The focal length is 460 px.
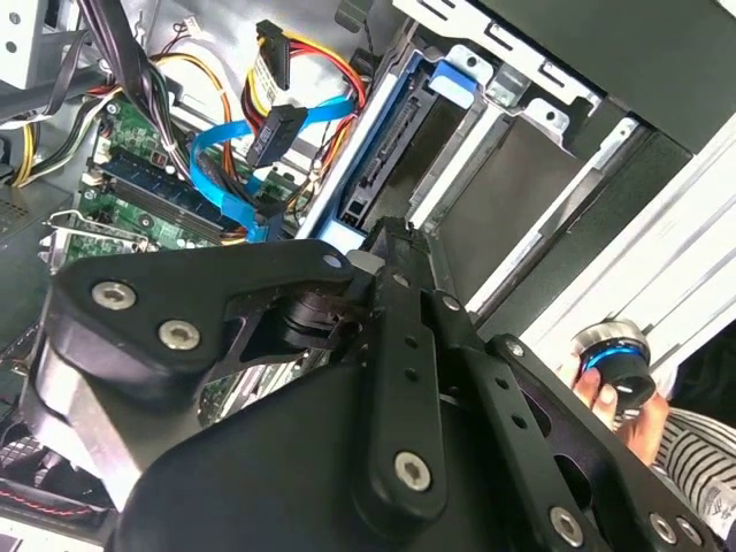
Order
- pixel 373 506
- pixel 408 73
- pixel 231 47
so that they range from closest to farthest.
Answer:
pixel 373 506 < pixel 408 73 < pixel 231 47

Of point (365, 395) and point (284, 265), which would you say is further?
point (284, 265)

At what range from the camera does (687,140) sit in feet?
0.51

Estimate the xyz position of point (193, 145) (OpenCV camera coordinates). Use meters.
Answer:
(-0.073, -0.055, 0.193)

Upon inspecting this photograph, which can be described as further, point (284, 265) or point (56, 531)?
point (56, 531)

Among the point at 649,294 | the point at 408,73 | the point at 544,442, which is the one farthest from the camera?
the point at 649,294

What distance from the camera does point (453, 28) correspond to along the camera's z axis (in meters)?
0.14

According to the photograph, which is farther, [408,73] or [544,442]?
[408,73]

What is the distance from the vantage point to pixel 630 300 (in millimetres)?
400

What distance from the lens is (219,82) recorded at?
294 millimetres

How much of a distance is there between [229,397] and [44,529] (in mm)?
141

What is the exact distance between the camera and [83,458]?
0.07 m

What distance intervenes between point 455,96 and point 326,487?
5.50 inches

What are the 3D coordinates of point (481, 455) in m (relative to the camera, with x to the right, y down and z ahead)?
(0.021, 0.033, 0.081)

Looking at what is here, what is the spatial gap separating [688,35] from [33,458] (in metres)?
0.44

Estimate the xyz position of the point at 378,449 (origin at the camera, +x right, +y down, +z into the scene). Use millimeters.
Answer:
(2, 24, 63)

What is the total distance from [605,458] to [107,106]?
343mm

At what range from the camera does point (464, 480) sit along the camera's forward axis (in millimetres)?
74

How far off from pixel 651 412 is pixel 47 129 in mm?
542

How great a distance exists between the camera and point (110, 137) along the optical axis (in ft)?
1.04

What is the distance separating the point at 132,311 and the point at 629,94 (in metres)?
0.16

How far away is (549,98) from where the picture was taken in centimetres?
16.3

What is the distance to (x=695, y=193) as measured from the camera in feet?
1.14
